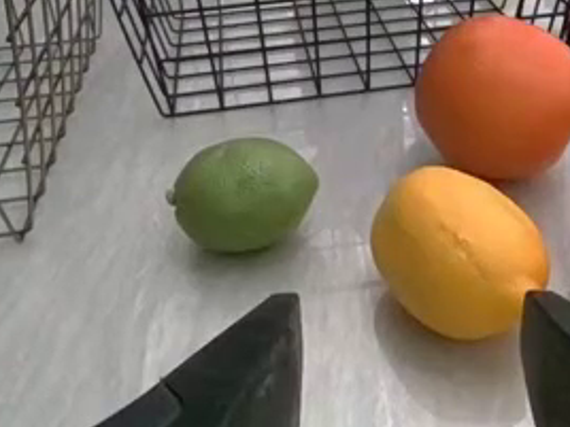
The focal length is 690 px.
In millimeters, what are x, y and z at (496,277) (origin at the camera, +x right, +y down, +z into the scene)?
(68, 21, 218)

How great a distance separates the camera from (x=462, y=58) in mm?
293

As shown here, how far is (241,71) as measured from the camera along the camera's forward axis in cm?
45.5

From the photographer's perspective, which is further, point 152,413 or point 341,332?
point 341,332

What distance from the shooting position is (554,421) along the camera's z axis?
89mm

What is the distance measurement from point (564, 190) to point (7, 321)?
0.248 metres

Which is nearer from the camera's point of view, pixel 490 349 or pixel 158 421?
pixel 158 421

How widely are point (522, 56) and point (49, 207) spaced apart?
23.2cm

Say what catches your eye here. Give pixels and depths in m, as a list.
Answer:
- yellow fruit [460, 253]: 0.221 m

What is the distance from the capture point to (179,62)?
0.467m

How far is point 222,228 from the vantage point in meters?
0.279

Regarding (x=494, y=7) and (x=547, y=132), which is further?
(x=494, y=7)

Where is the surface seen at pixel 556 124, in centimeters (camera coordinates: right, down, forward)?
(11.5, -3.8, 28.4)

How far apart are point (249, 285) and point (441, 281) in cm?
8.9

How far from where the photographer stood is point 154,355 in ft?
0.851

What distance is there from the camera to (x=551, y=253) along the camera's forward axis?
281mm

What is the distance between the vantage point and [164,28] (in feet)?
1.711

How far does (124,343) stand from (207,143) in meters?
0.147
